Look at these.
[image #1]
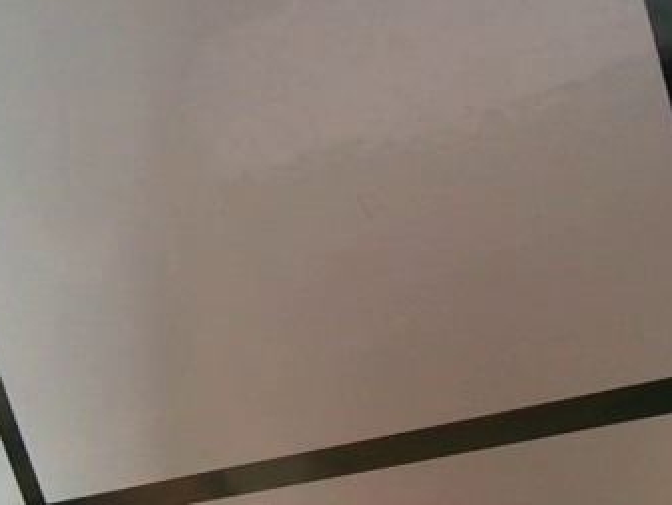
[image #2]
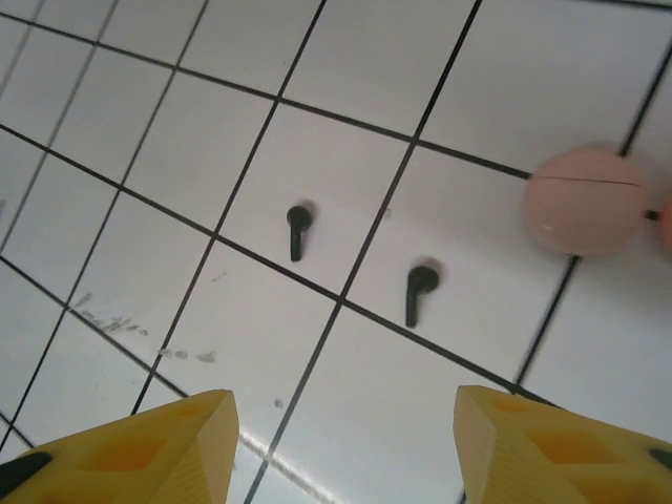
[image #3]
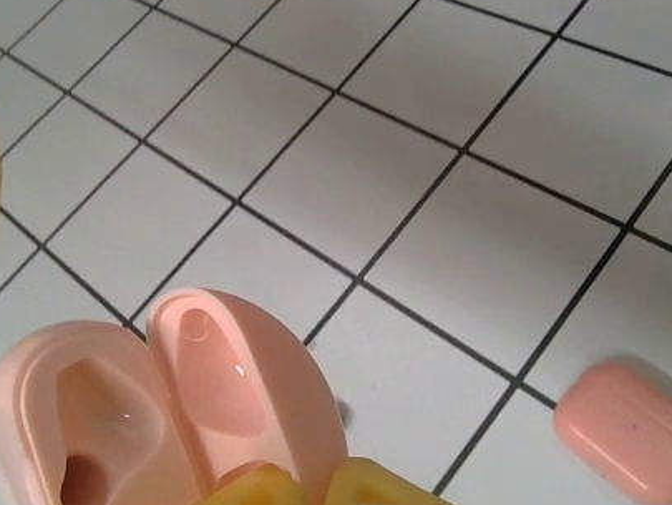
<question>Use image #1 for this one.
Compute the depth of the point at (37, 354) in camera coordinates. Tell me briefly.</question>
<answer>The camera is 11.4 cm from the point at (37, 354).</answer>
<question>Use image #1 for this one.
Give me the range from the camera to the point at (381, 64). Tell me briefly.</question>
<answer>Estimated at 9.0 cm.</answer>
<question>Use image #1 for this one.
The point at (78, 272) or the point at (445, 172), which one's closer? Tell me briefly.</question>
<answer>The point at (445, 172) is closest.</answer>
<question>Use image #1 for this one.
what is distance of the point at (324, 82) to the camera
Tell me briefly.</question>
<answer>I'd say 9.3 cm.</answer>
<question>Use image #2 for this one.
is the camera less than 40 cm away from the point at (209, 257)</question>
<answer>Yes.</answer>
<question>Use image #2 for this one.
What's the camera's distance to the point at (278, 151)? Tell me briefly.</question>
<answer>Its depth is about 26.8 cm.</answer>
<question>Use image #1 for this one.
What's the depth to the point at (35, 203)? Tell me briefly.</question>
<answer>It's 11.1 cm away.</answer>
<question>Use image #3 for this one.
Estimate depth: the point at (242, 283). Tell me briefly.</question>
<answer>Depth: 38.1 cm.</answer>
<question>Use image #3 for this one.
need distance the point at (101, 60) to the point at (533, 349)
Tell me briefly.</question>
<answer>roughly 39.5 cm</answer>
